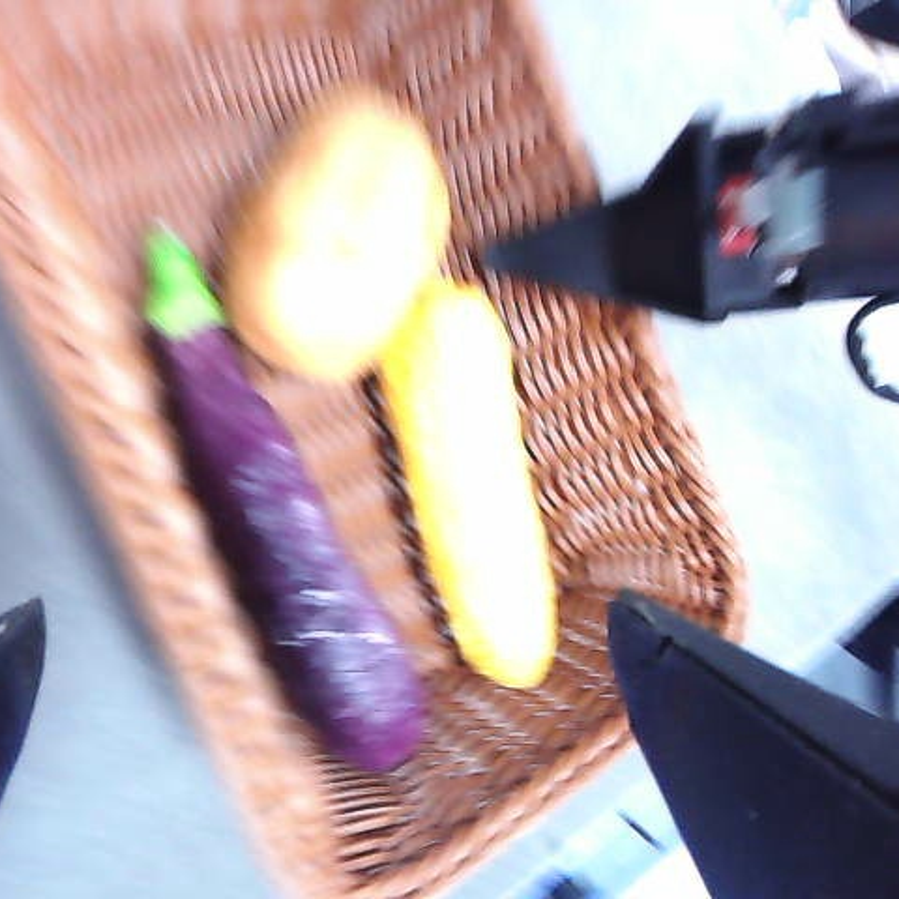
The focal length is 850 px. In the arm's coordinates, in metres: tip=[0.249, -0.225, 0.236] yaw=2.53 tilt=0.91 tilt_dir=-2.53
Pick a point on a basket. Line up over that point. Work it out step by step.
Basket: pixel (141, 122)
Going straight down, the gripper lands at: (84, 783)
Error right in the picture ≈ -0.026 m, ignoring height (the point only appears right of the landing spot because of the viewpoint)
Error up in the picture ≈ 0.205 m
Picture right, in the arm's axes = (cos(yaw), sin(yaw)) = (cos(2.53), sin(2.53)) = (-0.819, 0.574)
Picture up, in the arm's axes = (-sin(yaw), cos(yaw)) = (-0.574, -0.819)
Move = error right * picture right + error up * picture up = -0.026 * (-0.819, 0.574) + 0.205 * (-0.574, -0.819) = (-0.096, -0.183) m
New position = tip + move = (0.249, -0.225) + (-0.096, -0.183) = (0.153, -0.408) m
Length of the move = sqrt((-0.096)^2 + (-0.183)^2) = 0.207 m
Lined up already (within 0.02 m)? 0.207 >= 0.02, so no
